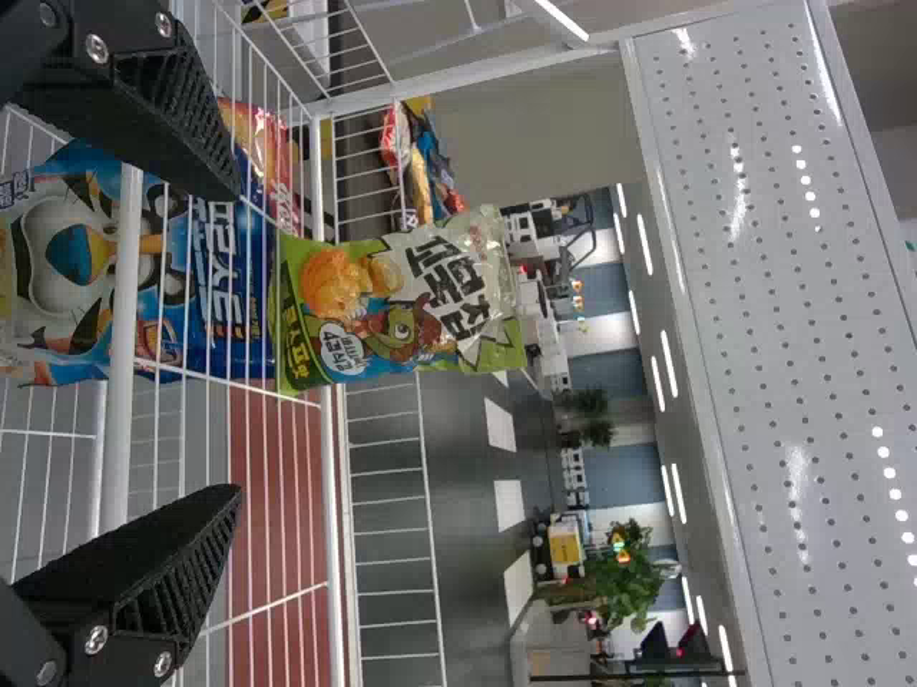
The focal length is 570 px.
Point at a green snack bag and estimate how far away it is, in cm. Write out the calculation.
Pixel: (421, 299)
Edge pixels: (280, 318), (511, 285)
Size in the image = √((511 - 280)² + (318 - 285)²) = 233 px
Physical size ≈ 20.1 cm
Distance from the camera = focal length · physical size / size in the image = 570 · 20.1 / 233 = 49.2 cm
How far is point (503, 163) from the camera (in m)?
2.22
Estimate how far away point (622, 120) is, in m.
2.04
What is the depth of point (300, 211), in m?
0.58
